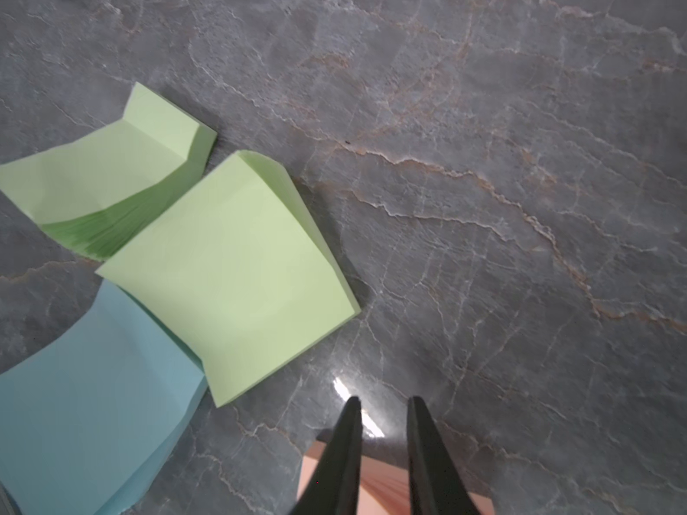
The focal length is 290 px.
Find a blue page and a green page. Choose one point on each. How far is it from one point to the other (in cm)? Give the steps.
Blue page: at (75, 425), depth ≈ 14.0 cm
Green page: at (231, 268), depth ≈ 12.6 cm
Offset across the image ≈ 10.9 cm
Depth offset = 14.0 − 12.6 = 1.4 cm
Total distance = √(offset across the image² + depth offset²) = √(10.9² + 1.4²) = 11.0 cm
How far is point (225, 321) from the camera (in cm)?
13.2
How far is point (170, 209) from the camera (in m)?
0.116
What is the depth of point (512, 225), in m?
0.123
